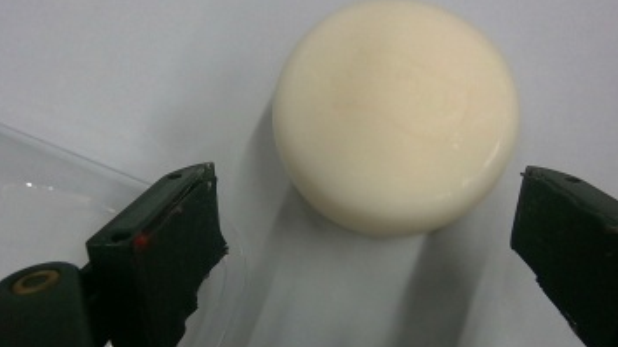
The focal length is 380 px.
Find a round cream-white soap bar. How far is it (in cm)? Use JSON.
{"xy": [397, 112], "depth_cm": 9.4}
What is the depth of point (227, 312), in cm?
12.1
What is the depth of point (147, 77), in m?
0.142
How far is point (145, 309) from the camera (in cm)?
6.4
